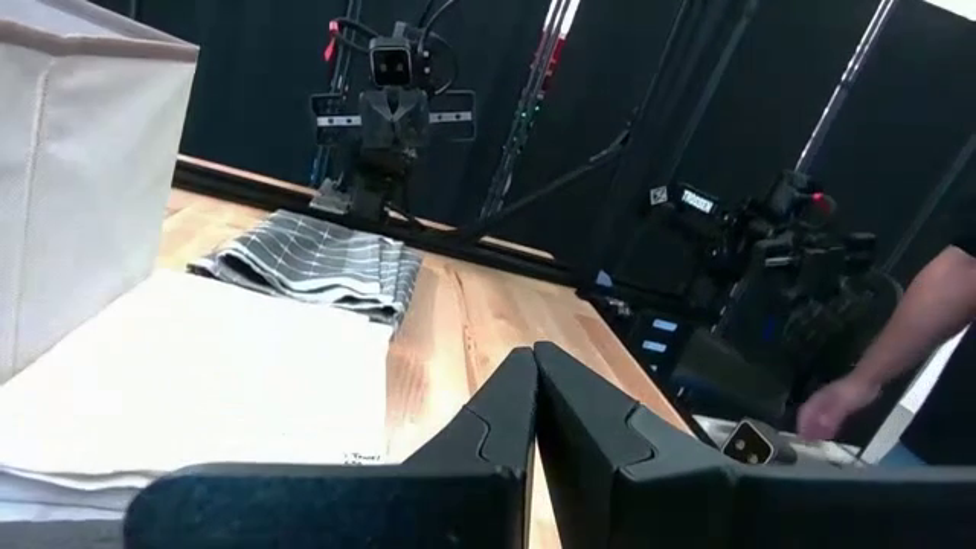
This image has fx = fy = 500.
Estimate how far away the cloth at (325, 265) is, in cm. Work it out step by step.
Real size ≈ 18.4 cm
Opposite edges: (233, 241), (412, 288)
Size in the image = √((412 - 233)² + (288 - 241)²) = 185 px
Distance = focal length · real size / size in the image = 500 · 18.4 / 185 = 49.7 cm
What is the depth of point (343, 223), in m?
0.723
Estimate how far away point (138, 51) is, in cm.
26.9
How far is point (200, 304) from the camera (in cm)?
38.5
